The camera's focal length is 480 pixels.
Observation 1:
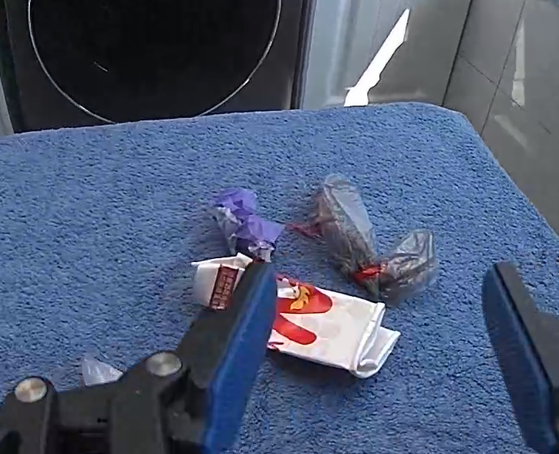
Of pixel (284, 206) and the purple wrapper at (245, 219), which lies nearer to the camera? the purple wrapper at (245, 219)
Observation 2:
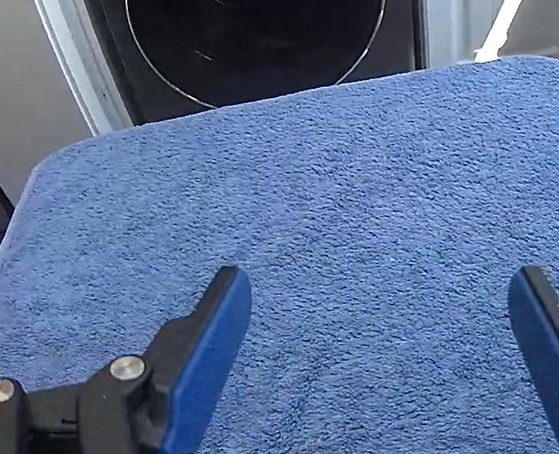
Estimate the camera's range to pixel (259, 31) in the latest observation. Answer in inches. ~32.3 inches
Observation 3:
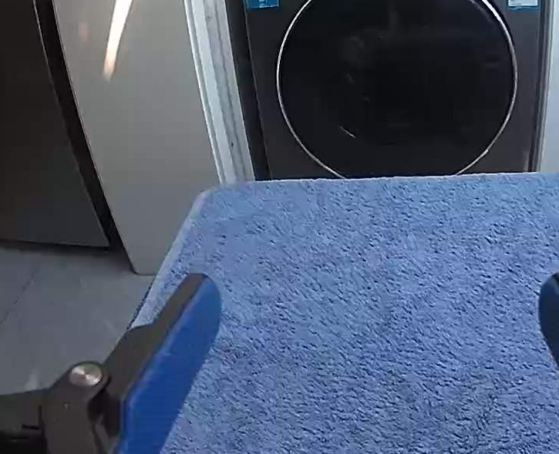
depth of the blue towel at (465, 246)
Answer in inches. ~16.7 inches
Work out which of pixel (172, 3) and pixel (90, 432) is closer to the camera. pixel (90, 432)
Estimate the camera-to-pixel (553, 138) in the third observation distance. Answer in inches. ~36.6 inches
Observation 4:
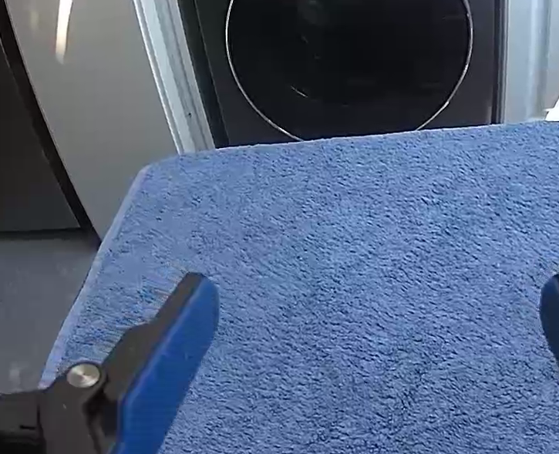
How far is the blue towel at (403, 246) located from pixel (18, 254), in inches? ~51.3 inches
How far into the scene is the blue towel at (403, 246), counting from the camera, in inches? ~15.1 inches
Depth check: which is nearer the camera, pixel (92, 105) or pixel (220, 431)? pixel (220, 431)
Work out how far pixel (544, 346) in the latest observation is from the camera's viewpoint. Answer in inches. ~11.1 inches
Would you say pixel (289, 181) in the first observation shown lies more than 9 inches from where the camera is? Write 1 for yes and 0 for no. 1
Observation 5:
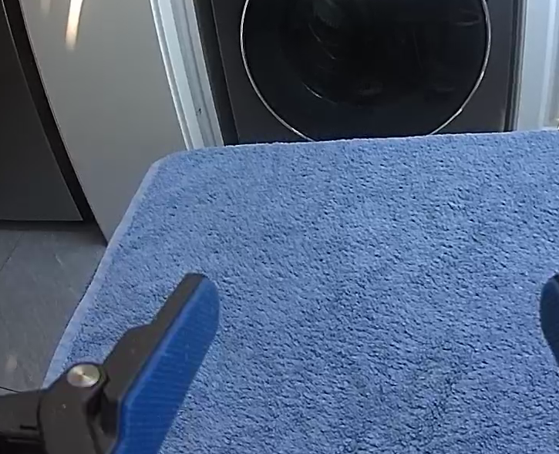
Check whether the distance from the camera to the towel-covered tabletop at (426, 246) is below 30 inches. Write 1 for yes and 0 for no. 1
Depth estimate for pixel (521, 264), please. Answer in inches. ~13.3 inches
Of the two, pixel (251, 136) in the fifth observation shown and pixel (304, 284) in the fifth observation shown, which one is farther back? pixel (251, 136) in the fifth observation shown
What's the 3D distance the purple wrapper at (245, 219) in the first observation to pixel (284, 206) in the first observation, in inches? ~2.5 inches
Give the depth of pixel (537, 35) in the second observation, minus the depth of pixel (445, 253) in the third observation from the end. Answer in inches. 18.4 inches
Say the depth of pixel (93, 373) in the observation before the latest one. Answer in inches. ~3.3 inches
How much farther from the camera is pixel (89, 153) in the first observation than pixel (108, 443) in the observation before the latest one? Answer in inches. 14.3 inches
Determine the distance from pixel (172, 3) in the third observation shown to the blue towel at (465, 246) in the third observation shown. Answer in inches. ~27.2 inches
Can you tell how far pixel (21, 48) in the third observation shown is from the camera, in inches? ~38.0 inches
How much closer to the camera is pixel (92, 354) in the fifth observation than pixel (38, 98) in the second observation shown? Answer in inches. 19.5 inches
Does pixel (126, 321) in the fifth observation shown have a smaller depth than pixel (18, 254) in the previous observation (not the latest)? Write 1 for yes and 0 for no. 1
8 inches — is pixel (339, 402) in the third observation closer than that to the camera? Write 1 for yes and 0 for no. 0
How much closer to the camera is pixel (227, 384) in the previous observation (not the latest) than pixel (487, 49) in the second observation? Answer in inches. 23.5 inches
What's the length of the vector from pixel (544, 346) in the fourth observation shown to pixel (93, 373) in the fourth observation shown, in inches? ~11.6 inches
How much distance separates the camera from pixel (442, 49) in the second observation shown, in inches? ~36.2 inches
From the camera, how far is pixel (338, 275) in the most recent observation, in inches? ~14.6 inches
